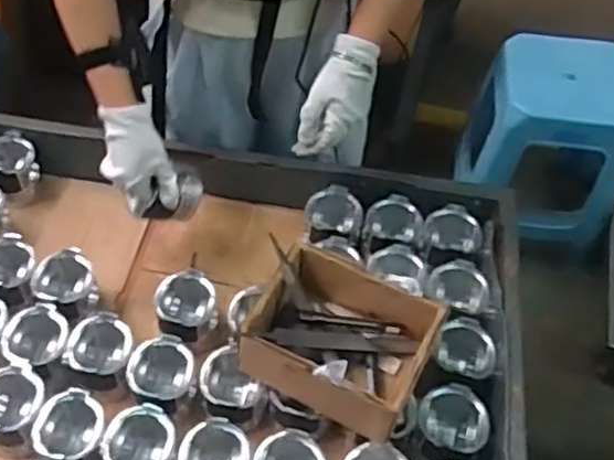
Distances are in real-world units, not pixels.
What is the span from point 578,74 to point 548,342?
64.8 centimetres

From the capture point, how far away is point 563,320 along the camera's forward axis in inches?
70.40

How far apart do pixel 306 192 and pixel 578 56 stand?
849 millimetres

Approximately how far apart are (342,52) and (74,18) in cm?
32.5

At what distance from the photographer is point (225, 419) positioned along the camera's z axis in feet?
2.68

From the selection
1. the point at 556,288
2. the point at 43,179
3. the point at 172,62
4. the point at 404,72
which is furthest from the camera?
the point at 556,288

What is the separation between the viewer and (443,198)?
1049mm

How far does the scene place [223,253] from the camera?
1088 millimetres

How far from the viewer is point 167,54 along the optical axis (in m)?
1.01

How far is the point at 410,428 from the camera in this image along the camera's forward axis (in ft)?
2.79

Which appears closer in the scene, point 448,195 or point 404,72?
point 448,195

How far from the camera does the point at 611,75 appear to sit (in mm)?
1607

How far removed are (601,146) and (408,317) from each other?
84.3 cm

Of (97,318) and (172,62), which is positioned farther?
(172,62)

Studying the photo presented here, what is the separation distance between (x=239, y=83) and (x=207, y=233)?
23.0cm

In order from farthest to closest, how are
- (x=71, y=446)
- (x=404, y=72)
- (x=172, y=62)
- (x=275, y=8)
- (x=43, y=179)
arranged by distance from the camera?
(x=404, y=72), (x=43, y=179), (x=172, y=62), (x=275, y=8), (x=71, y=446)

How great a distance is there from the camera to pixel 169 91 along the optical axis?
1.05m

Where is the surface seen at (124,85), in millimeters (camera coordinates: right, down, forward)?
(-226, -179, 877)

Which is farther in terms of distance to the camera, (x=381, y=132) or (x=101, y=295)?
(x=381, y=132)

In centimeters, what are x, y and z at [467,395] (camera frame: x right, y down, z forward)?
(18.6, 19.3, 85.1)

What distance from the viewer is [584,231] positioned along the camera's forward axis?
64.33 inches

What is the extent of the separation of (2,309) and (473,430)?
59.8 centimetres

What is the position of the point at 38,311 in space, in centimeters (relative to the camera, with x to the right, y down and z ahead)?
(-34.3, 10.4, 89.7)
